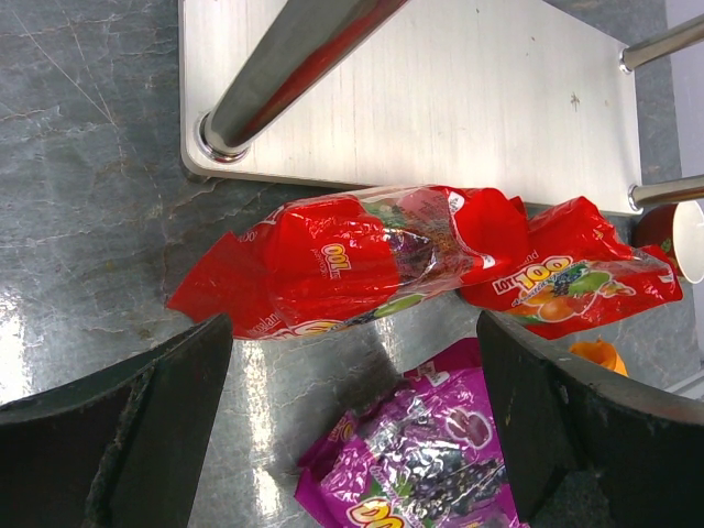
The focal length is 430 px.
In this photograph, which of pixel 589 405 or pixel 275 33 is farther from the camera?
pixel 275 33

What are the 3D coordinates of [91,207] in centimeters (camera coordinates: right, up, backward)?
(-15.9, 3.5, -25.5)

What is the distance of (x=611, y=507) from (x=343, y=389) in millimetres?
285

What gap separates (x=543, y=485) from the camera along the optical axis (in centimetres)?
8.9

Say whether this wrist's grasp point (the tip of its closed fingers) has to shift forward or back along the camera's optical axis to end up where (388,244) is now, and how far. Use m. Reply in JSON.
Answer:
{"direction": "forward", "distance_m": 0.058}

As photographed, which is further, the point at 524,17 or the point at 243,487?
the point at 524,17

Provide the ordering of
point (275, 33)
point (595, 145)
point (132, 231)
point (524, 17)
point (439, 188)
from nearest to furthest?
point (275, 33)
point (439, 188)
point (132, 231)
point (524, 17)
point (595, 145)

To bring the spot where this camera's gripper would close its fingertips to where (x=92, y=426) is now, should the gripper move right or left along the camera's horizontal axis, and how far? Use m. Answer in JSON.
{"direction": "left", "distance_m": 0.048}

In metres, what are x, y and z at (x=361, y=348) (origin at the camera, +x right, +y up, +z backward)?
(0.003, -0.067, -0.352)

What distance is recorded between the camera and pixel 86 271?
9.90 inches

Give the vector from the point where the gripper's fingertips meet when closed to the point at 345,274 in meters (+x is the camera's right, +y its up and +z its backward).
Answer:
(-0.004, 0.015, -0.047)

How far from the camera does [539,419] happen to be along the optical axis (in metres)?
0.090

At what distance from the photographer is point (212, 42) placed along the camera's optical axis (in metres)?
0.236

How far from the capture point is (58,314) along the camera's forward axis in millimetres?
243

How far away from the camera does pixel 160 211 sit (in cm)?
27.5

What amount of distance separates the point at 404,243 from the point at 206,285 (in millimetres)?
115

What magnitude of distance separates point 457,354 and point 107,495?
0.241 meters

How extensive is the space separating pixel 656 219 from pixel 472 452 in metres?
0.450

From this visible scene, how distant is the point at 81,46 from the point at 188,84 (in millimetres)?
88

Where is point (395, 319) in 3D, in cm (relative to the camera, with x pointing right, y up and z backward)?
(3.2, -4.6, -37.1)

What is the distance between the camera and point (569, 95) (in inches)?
16.64

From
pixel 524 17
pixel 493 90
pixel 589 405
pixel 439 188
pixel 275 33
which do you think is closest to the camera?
pixel 589 405

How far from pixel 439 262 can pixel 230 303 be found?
0.114 meters

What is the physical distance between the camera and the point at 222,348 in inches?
5.69

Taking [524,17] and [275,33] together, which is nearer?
[275,33]

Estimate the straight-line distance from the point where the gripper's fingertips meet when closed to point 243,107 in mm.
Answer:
103

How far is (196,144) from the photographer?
0.228 metres
